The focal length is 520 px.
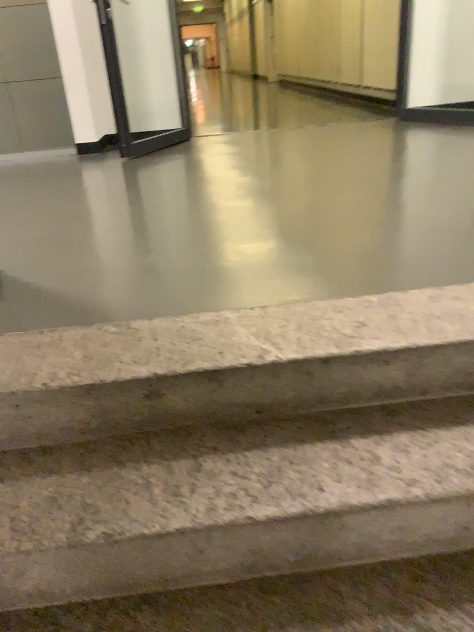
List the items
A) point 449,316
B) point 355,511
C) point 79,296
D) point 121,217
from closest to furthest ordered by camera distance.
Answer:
point 355,511 → point 449,316 → point 79,296 → point 121,217

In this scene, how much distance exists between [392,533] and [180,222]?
1.59 meters

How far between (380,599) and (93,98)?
414 cm

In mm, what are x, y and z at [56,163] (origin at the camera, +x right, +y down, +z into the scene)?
(-1413, -1153, 4117)

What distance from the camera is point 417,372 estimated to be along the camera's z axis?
1.20 meters

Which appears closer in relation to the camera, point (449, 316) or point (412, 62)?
point (449, 316)

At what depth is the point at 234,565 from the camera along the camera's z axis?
1.03 metres

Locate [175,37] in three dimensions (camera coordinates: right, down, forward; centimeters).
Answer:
(-50, -226, 433)

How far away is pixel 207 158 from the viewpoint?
141 inches

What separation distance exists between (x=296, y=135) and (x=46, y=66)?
203 cm

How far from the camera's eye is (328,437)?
1178mm

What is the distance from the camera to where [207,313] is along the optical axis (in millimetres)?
1446

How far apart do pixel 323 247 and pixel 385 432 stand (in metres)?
0.83

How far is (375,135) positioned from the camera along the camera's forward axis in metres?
3.97

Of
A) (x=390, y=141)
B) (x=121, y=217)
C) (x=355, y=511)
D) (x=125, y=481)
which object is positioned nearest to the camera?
(x=355, y=511)

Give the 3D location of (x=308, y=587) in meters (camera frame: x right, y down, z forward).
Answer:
(0.14, 0.54, 1.02)

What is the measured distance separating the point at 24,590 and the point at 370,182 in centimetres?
226

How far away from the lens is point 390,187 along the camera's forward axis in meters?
2.48

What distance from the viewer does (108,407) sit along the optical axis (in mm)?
1182

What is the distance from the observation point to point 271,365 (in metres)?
1.19

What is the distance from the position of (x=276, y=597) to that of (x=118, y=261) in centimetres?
125

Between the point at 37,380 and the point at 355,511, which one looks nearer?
the point at 355,511

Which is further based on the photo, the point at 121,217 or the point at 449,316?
the point at 121,217
